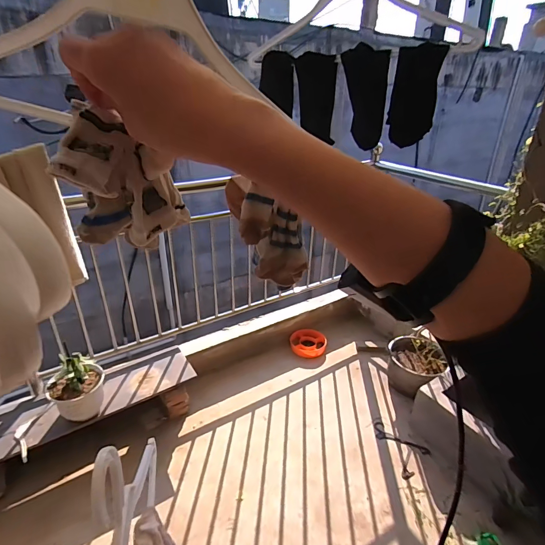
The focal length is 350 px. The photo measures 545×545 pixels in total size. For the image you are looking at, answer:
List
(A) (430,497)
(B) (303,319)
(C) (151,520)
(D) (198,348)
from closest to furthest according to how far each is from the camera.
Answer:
(C) (151,520), (A) (430,497), (D) (198,348), (B) (303,319)

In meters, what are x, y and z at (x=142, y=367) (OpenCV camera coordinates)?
(-0.730, 0.531, 1.990)

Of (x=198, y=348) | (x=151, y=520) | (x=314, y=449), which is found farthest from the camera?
(x=198, y=348)

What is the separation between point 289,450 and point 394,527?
1.840 feet

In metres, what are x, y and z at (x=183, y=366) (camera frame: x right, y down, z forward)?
(-0.491, 0.515, 1.953)

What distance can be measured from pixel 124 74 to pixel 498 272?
256 mm

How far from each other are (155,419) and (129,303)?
665 mm

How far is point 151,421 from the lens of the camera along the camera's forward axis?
1968 millimetres

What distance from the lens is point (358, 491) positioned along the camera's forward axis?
1630 mm

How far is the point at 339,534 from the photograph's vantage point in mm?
1463

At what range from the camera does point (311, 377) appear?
2212mm

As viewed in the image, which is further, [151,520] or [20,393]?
[20,393]

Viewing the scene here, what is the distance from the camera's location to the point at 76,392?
5.194 ft

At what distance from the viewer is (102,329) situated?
6.275 feet

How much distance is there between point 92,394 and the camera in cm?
166.4

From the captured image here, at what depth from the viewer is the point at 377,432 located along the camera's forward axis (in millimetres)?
1903

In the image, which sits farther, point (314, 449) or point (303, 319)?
point (303, 319)

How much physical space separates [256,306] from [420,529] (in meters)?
1.454

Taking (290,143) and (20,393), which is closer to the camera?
(290,143)

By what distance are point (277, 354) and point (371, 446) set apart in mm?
857

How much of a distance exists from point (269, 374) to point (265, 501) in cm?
84.7

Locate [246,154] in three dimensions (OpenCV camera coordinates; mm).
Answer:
(-16, -72, 217)

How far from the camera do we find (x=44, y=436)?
1629 millimetres
